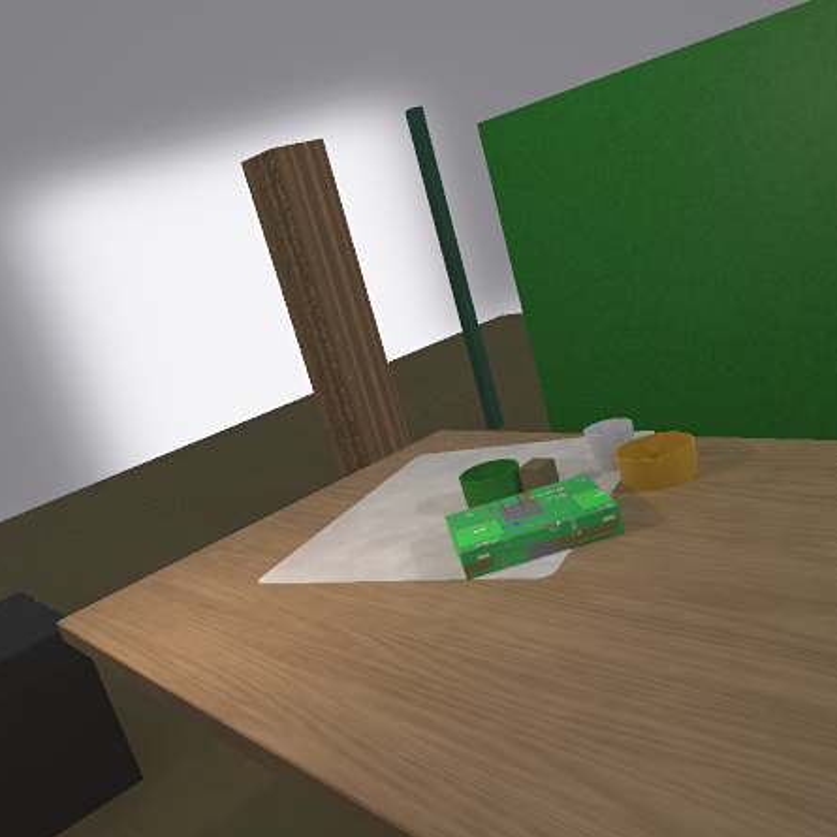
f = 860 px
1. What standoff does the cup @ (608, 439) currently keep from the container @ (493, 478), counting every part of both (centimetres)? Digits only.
9
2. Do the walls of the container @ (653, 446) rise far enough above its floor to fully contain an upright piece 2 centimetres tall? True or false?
True.
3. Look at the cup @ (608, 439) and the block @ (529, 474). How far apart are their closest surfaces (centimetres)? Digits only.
5
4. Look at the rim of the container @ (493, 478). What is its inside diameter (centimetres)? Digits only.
7
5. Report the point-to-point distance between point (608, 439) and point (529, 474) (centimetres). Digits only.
11
